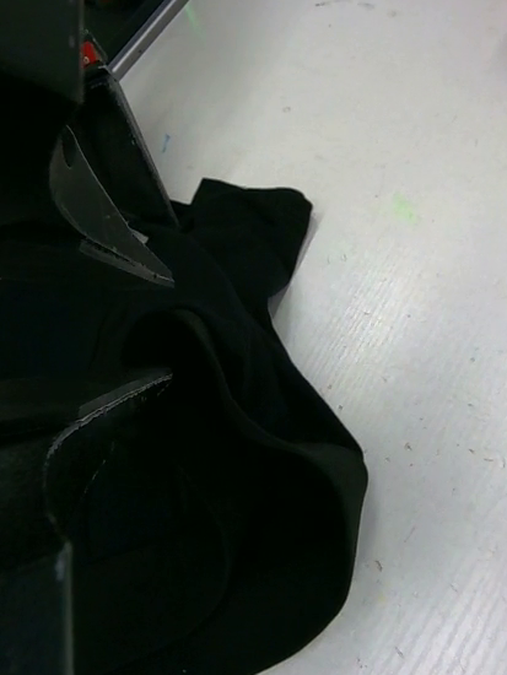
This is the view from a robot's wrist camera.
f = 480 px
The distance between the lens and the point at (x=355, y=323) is 8.5 inches.
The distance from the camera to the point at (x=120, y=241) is 3.8 inches.
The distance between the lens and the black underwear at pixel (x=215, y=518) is 7.1 inches.
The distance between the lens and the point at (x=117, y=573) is 7.5 inches.
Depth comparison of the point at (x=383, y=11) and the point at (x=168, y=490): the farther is the point at (x=383, y=11).
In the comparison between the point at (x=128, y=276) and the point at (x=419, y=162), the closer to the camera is the point at (x=128, y=276).
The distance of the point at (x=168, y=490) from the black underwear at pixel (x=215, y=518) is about 1.0 inches.
